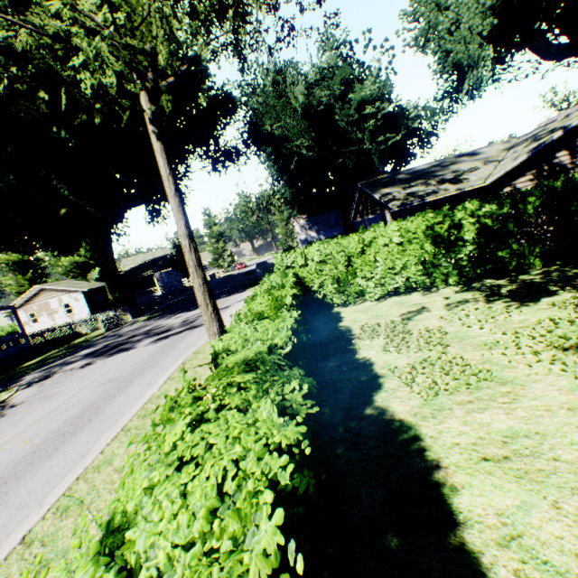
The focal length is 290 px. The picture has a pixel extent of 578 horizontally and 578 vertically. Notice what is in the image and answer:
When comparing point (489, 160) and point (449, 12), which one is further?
point (449, 12)

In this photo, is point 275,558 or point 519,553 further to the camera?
point 519,553

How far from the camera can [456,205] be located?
18656mm

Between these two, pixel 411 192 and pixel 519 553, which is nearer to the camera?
pixel 519 553

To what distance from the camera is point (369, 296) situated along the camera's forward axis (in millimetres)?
12227

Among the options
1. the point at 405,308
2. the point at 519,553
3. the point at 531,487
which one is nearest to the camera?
the point at 519,553

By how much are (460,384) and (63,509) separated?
24.2 feet

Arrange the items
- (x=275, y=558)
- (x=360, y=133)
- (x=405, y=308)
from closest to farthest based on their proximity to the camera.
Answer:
(x=275, y=558)
(x=405, y=308)
(x=360, y=133)

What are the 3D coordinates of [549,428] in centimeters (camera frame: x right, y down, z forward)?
(362, 194, 401)

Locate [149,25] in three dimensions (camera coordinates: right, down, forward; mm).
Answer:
(-5145, -9707, 10656)

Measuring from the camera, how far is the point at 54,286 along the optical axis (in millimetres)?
37344

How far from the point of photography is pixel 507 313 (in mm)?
7797

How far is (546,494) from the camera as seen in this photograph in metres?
3.21

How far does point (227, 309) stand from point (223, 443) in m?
18.9

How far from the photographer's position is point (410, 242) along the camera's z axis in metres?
11.4

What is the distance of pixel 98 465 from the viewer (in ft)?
19.5

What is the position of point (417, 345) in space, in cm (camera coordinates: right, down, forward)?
(329, 144, 739)

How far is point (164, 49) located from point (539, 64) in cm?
2983

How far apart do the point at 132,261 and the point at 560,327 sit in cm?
7689

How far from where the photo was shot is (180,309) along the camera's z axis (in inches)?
1094

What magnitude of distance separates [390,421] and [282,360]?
2727mm

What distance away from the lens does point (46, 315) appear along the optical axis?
38.6 m

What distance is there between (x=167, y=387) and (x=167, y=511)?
27.6ft
